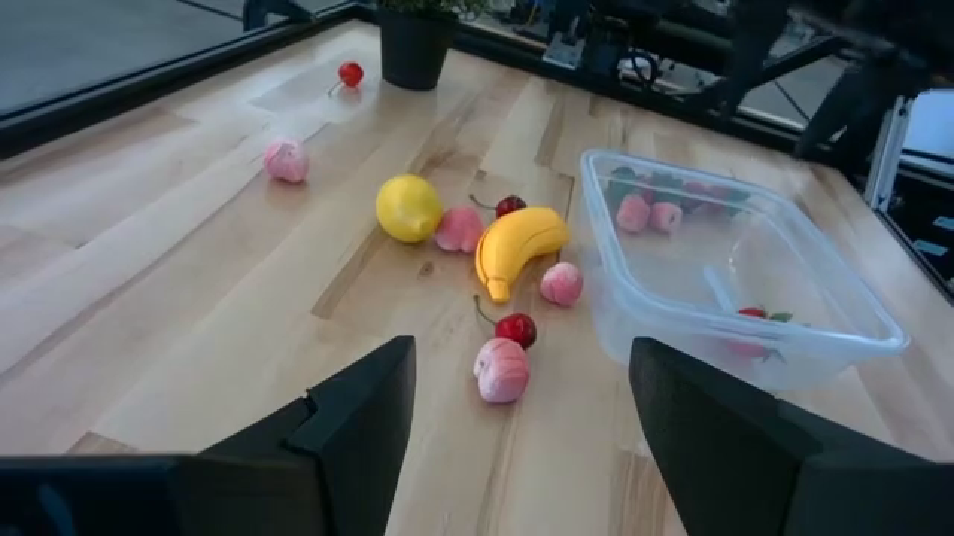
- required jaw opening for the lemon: 5.3 cm
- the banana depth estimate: 39.4 cm
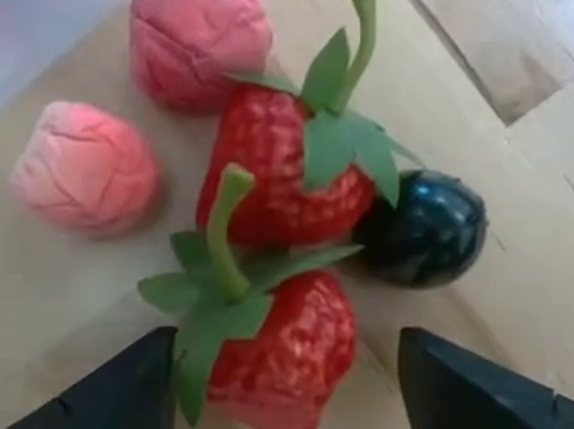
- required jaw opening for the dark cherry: 2.3 cm
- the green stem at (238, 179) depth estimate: 8.6 cm
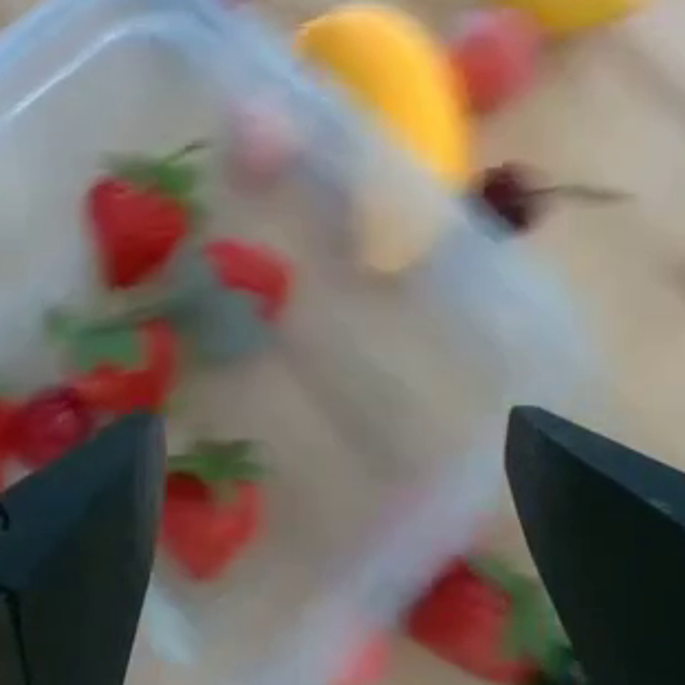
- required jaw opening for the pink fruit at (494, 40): 2.7 cm
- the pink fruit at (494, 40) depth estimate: 23.9 cm
